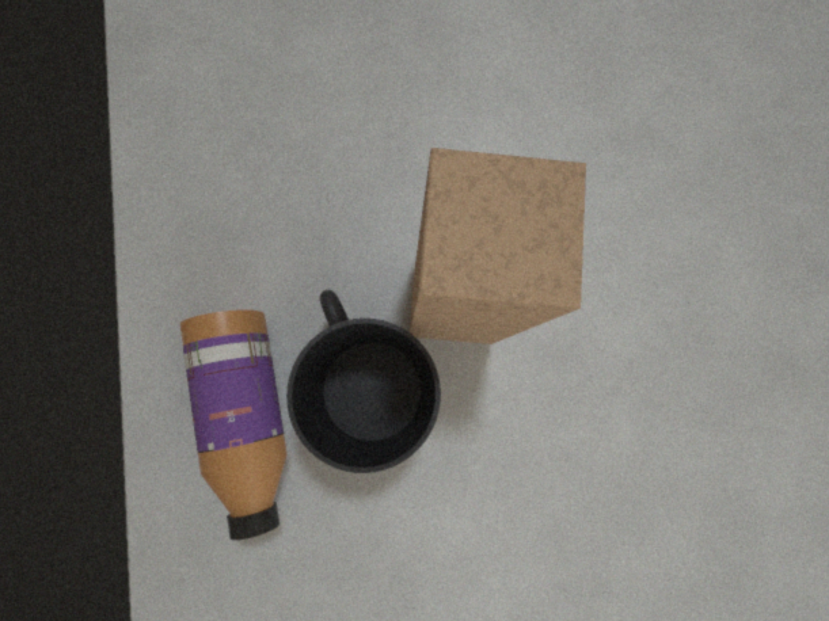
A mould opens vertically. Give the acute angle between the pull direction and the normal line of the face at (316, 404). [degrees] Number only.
84
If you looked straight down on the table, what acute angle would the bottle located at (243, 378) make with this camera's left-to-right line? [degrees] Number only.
79
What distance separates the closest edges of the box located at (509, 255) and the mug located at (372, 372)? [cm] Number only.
0.5
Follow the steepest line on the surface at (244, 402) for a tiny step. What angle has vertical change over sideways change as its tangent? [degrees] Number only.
30
